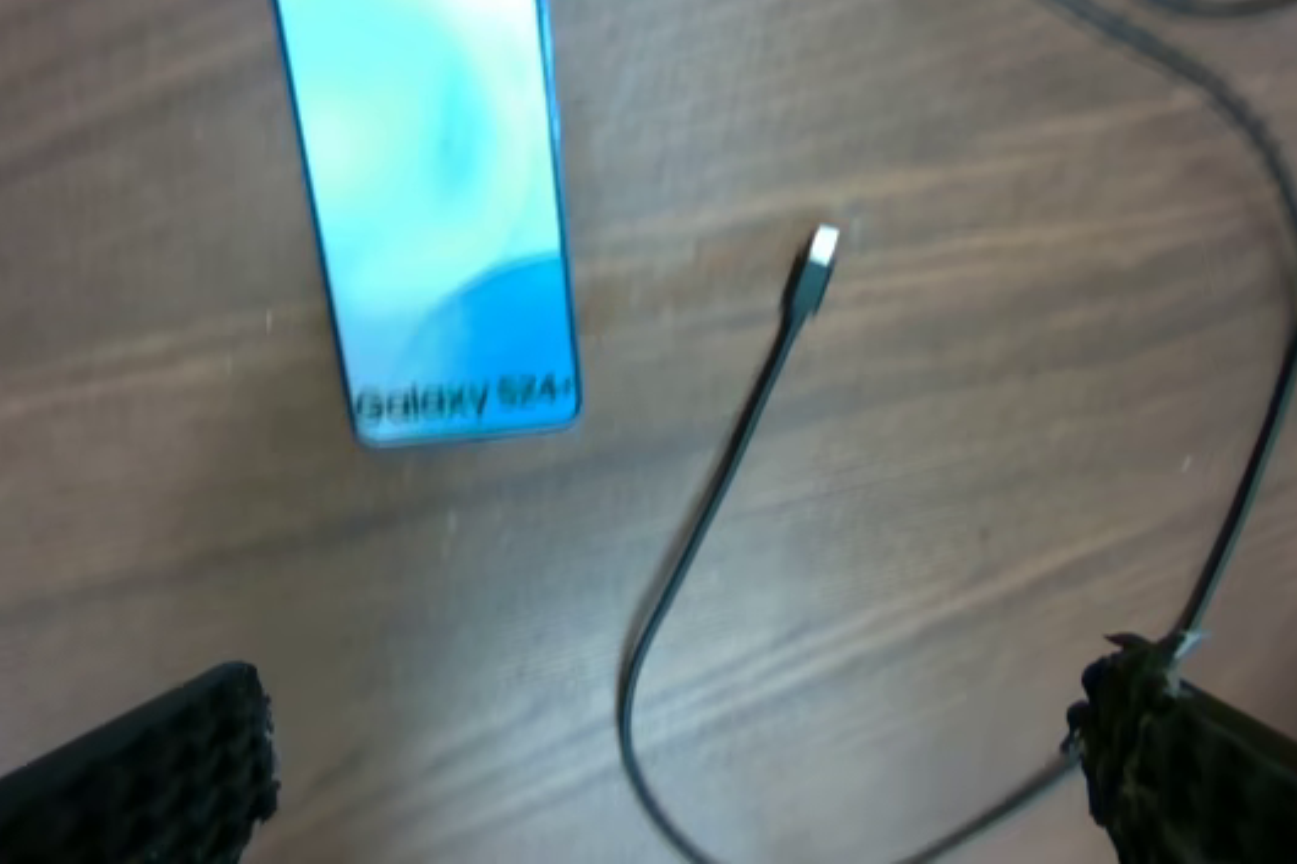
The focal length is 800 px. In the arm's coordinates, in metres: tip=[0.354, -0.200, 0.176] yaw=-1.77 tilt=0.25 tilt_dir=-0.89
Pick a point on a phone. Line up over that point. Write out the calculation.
Phone: pixel (417, 57)
Where the gripper would land: (567, 390)
Gap right in the picture ≈ -0.042 m
Gap up in the picture ≈ 0.100 m
Picture right, in the arm's axes = (cos(yaw), sin(yaw)) = (cos(-1.77), sin(-1.77)) = (-0.198, -0.980)
Picture up, in the arm's axes = (-sin(yaw), cos(yaw)) = (0.980, -0.198)
Move = gap right * picture right + gap up * picture up = -0.042 * (-0.198, -0.980) + 0.100 * (0.980, -0.198) = (0.106, 0.021) m
Target = tip + move = (0.354, -0.200) + (0.106, 0.021) = (0.460, -0.179) m
Distance to move = sqrt(0.106^2 + 0.021^2) = 0.108 m
Already lined up (within 0.02 m)? 0.108 >= 0.02, so no
